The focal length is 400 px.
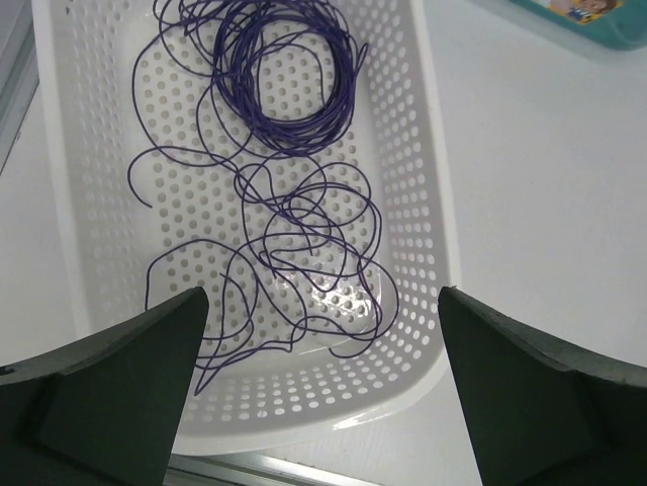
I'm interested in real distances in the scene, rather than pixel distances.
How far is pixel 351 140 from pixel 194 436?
25.2 centimetres

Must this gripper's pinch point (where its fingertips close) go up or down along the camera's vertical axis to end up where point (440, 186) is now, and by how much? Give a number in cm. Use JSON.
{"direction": "up", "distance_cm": 5.9}

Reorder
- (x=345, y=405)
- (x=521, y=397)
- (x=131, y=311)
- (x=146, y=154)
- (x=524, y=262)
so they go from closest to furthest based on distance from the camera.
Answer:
(x=521, y=397) < (x=345, y=405) < (x=131, y=311) < (x=146, y=154) < (x=524, y=262)

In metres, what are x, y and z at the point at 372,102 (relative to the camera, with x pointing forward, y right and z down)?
(0.335, 0.040, -0.124)

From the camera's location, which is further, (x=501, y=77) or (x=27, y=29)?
(x=501, y=77)

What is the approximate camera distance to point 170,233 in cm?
31.4

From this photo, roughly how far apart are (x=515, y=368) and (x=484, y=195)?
306 mm

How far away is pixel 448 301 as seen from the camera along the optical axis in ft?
0.457

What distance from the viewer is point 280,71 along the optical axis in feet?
1.084

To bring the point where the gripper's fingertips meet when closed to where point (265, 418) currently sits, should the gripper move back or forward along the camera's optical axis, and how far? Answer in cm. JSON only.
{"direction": "forward", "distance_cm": 10.6}

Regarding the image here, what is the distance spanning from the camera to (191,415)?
0.255 metres

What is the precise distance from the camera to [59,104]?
228mm

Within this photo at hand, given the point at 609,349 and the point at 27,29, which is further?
the point at 609,349

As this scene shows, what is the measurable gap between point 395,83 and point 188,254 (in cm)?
20.8

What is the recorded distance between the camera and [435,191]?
10.70 inches

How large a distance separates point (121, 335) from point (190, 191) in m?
0.239

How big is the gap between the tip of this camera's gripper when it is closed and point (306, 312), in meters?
0.184

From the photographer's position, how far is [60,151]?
0.740 ft

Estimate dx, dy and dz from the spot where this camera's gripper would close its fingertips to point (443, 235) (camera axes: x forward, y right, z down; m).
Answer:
(0.119, 0.081, -0.026)

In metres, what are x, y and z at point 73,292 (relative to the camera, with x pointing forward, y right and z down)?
(0.225, -0.145, 0.025)

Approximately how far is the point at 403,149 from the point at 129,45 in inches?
8.97

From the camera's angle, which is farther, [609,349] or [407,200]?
[609,349]

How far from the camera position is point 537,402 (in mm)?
80

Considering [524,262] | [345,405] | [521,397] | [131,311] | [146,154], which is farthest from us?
[524,262]

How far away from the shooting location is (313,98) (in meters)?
0.334

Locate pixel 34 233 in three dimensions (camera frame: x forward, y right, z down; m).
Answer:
(0.303, -0.225, -0.012)

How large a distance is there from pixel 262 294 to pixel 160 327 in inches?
8.54
